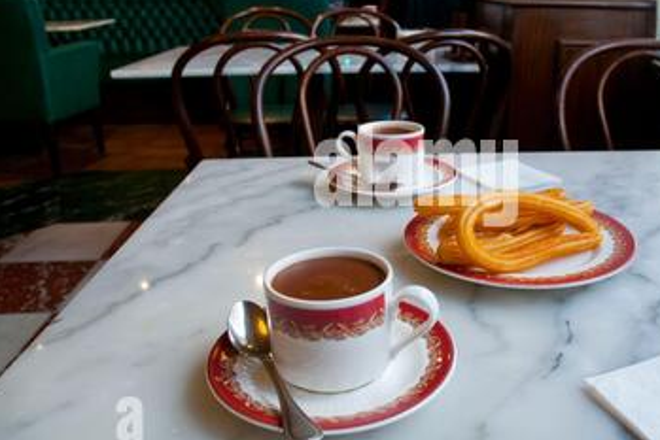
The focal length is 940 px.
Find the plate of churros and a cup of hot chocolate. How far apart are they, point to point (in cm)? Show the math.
Plate of churros: pixel (519, 240), depth ≈ 75.1 cm
Cup of hot chocolate: pixel (337, 318), depth ≈ 56.2 cm
Difference across the image ≈ 13.5 cm
Depth difference = 75.1 - 56.2 = 18.9 cm
Straight-line distance = sqrt(difference across the image^2 + depth difference^2) = sqrt(13.5^2 + 18.9^2) = 23.2 cm
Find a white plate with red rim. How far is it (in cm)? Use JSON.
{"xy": [341, 406], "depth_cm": 56.4}
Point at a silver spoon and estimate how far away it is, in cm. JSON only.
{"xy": [260, 348], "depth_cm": 60.4}
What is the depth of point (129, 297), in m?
0.714
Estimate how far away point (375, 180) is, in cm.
93.6
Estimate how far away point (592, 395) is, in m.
0.586
